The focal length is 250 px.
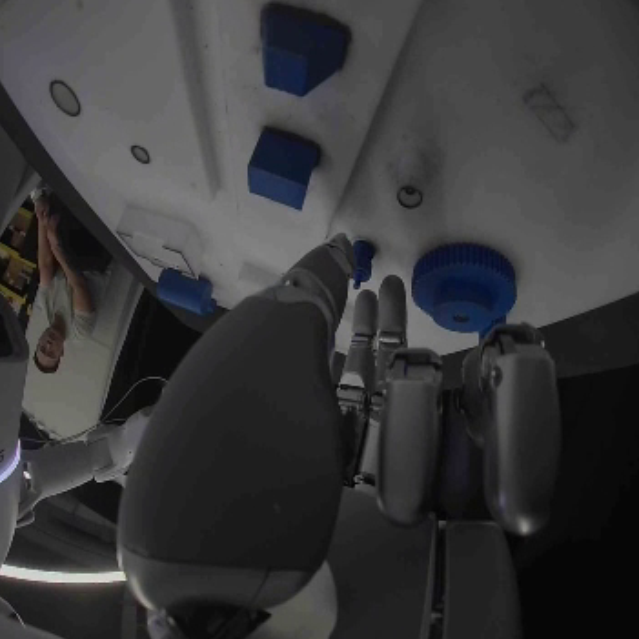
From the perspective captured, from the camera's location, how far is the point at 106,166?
0.371 ft

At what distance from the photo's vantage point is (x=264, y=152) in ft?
0.263

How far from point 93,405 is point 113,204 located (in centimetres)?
171.9

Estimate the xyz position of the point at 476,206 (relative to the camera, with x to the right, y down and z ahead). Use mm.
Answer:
(68, -40, 94)

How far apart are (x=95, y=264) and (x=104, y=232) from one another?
1415 mm

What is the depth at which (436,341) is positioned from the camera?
0.228 metres

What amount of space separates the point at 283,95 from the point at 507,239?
0.359ft

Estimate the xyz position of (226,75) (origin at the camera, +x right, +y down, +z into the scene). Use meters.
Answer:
(-0.030, -0.066, 0.065)

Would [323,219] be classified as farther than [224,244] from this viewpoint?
No

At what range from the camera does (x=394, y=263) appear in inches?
5.85

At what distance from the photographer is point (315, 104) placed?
0.071 meters

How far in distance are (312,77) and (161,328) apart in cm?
167.2

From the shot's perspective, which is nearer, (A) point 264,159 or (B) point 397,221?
(A) point 264,159

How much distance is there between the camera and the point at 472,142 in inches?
2.83

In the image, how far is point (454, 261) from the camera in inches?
4.50

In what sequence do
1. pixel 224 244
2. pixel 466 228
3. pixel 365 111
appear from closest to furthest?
pixel 365 111, pixel 466 228, pixel 224 244

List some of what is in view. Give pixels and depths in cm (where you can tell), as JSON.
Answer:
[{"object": "blue gear", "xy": [461, 284], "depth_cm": 12.0}, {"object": "small blue peg", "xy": [359, 257]}]

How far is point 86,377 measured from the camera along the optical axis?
3.839 feet
